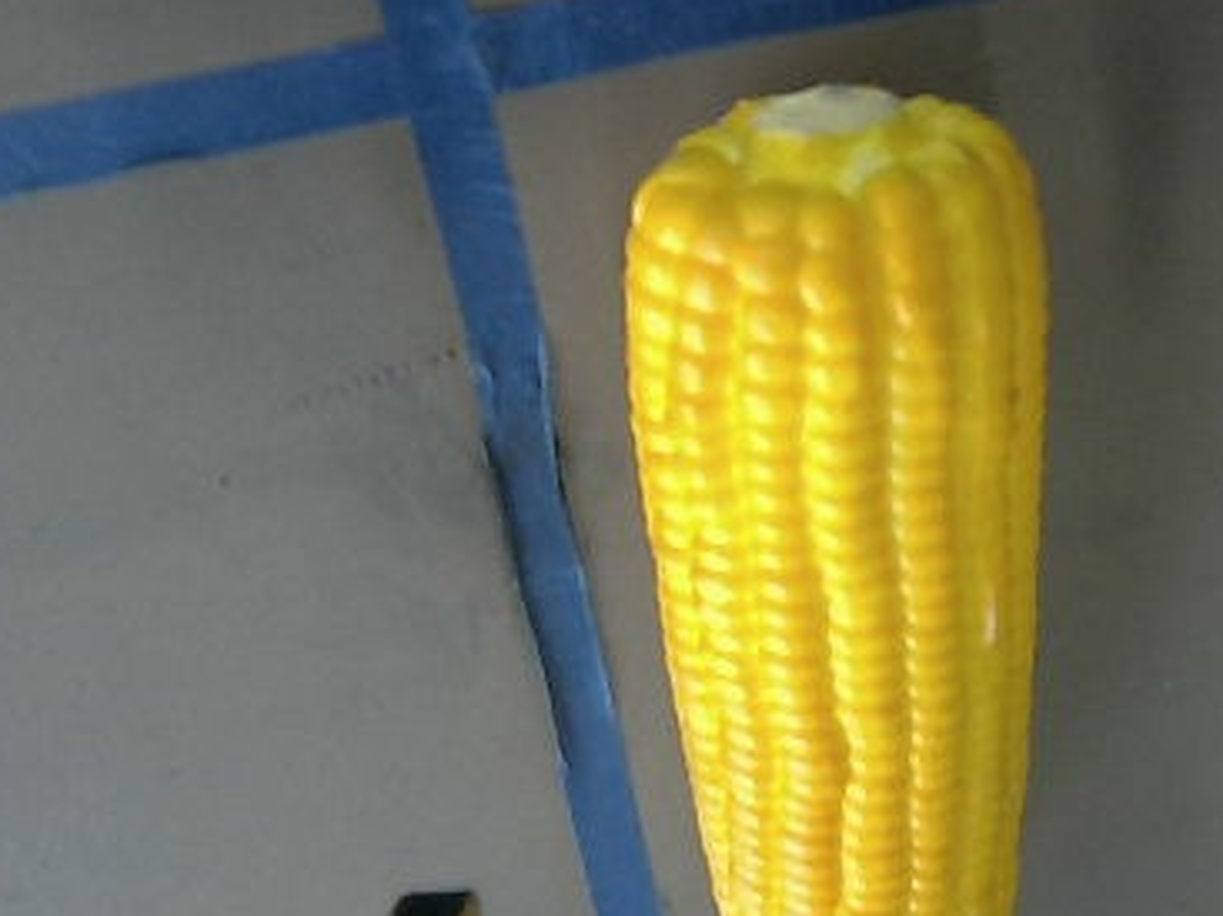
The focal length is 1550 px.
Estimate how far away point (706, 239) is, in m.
0.17
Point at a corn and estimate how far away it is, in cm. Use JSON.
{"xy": [837, 319], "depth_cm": 16.6}
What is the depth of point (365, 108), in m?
0.19
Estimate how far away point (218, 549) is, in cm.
20.6
